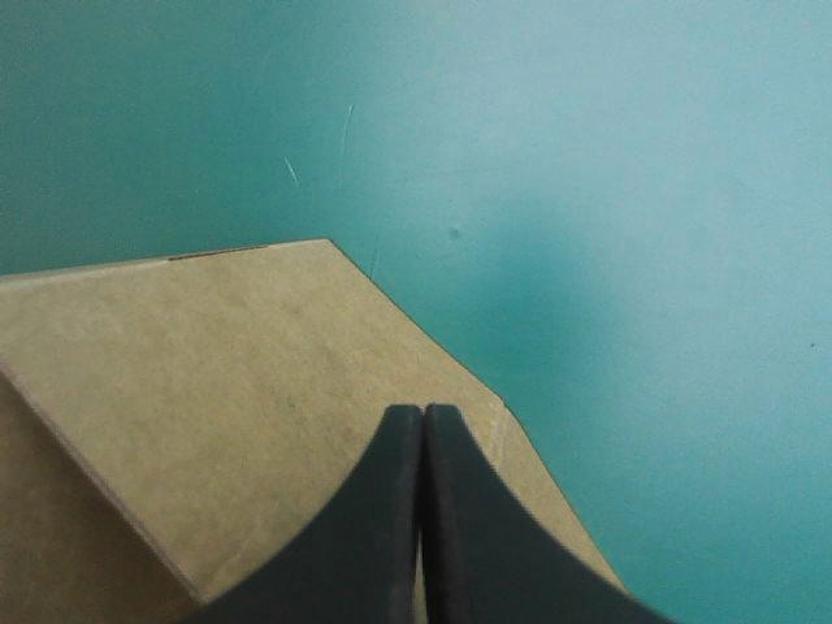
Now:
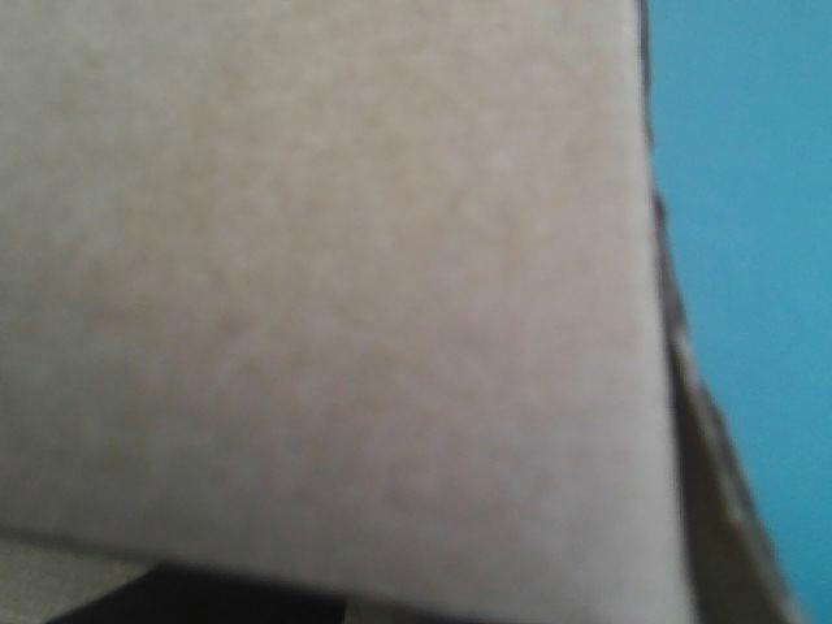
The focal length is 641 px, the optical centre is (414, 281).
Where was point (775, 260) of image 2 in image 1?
[587, 197]
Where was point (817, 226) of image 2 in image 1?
[621, 151]
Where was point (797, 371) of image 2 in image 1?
[638, 304]
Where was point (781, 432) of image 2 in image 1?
[639, 370]
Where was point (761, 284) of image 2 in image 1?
[578, 225]
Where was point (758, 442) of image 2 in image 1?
[617, 386]
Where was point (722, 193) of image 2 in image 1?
[516, 143]
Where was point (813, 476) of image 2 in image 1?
[683, 408]
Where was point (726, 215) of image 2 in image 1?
[526, 164]
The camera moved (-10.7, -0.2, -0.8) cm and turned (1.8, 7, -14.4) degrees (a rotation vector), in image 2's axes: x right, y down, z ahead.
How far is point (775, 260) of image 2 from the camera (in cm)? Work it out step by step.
Match in image 1: (587, 197)
Lens distortion: small
With the camera's turn undone = (587, 197) rotated by (-1.8, -7, 14.4) degrees = (518, 254)
Disparity in x = 518 − 775 = -257 px
Pixels from centre = 518 − 414 = 104 px
Depth = (focal length × move right − pixels from centre × move ahead) ÷ disparity = (641 × (-10.7) − 104 × (-0.8)) ÷ (-257) = (-6858.7 − (-83.2)) ÷ (-257) = -6775.5 ÷ (-257) = 26.4 cm
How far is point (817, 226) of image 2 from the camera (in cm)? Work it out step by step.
Match in image 1: (621, 151)
Lens distortion: small
With the camera's turn undone = (621, 151) rotated by (-1.8, -7, 14.4) degrees = (559, 219)
Disparity in x = 559 − 817 = -258 px
Pixels from centre = 559 − 414 = 145 px
Depth = (focal length × move right − pixels from centre × move ahead) ÷ disparity = (641 × (-10.7) − 145 × (-0.8)) ÷ (-258) = (-6858.7 − (-116)) ÷ (-258) = -6742.7 ÷ (-258) = 26.1 cm
